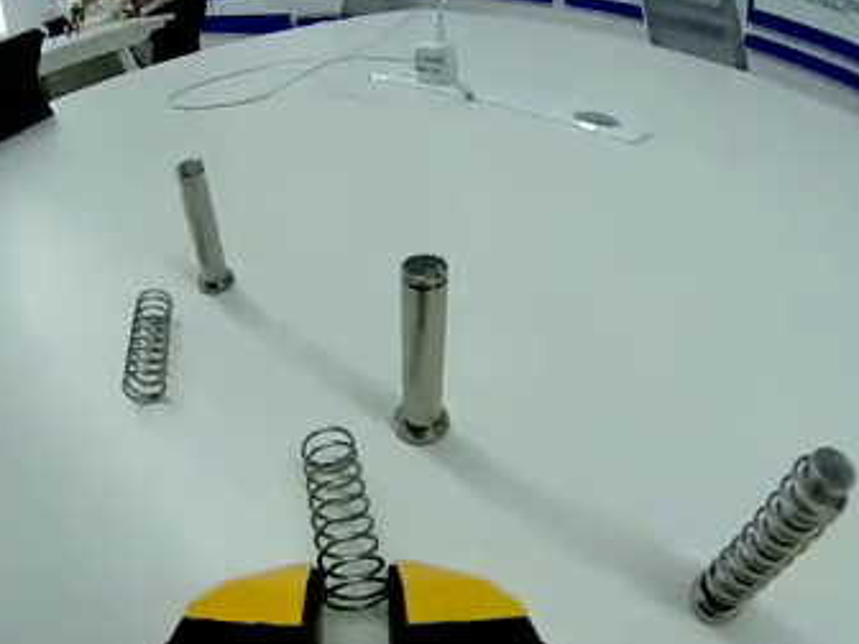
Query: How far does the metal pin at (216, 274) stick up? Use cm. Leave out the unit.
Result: 5.7
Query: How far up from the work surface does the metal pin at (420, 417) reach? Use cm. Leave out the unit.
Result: 5.8
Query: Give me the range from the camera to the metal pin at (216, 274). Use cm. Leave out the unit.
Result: 22.7
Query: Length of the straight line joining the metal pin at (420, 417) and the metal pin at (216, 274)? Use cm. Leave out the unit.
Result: 11.7
